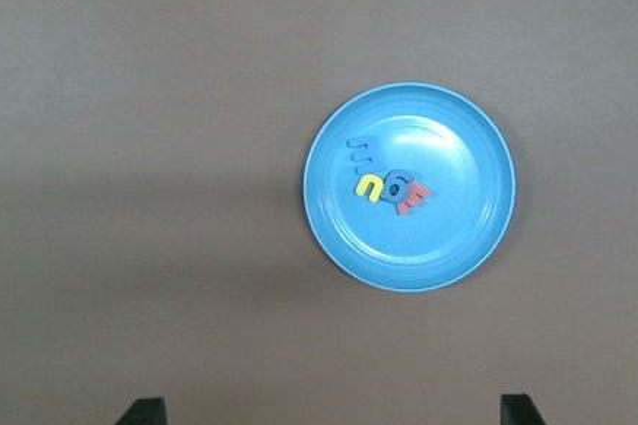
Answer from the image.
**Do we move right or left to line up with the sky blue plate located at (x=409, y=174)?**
Right.

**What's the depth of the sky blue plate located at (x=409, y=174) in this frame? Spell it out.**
Fifty-five centimetres.

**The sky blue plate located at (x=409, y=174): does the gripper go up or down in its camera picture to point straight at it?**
Up.

